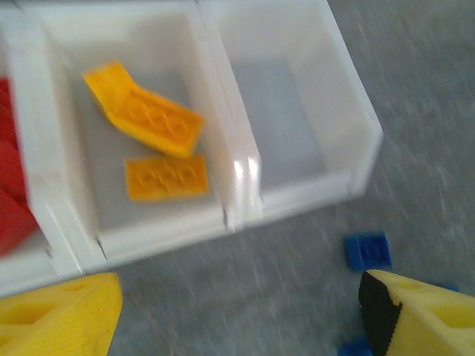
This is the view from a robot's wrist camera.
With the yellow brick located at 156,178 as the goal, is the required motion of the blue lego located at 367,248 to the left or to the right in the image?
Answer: left
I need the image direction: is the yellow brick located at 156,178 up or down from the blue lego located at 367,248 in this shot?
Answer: up
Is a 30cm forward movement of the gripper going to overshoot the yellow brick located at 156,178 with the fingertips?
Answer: yes
